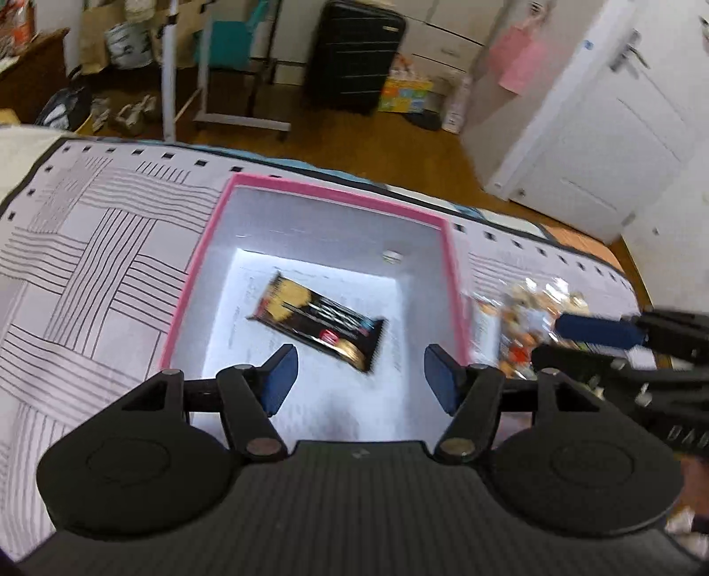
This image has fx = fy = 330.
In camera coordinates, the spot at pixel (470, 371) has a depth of 9.9cm.
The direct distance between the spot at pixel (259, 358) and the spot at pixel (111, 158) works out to 36.6cm.
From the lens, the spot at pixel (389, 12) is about 103.1cm away.
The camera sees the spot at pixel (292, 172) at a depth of 43.9cm.
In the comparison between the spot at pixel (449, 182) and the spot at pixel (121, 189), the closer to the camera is the spot at pixel (121, 189).
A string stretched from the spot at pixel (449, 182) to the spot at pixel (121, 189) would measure 122.6cm.
